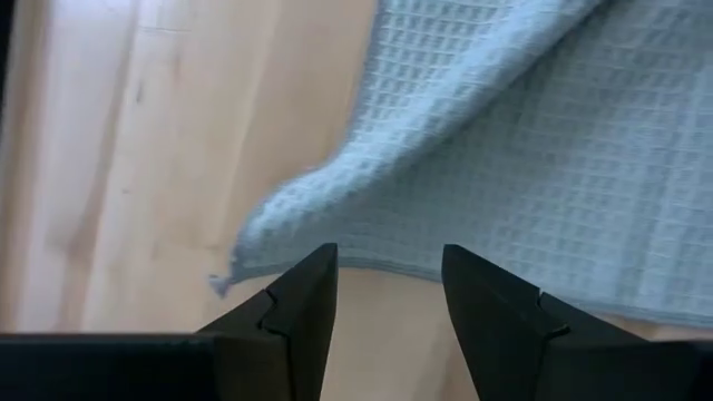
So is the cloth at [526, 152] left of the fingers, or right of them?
right
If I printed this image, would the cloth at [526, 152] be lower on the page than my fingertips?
no
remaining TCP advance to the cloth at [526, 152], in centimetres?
around 7.3 cm
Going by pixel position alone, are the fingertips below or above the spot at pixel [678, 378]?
above
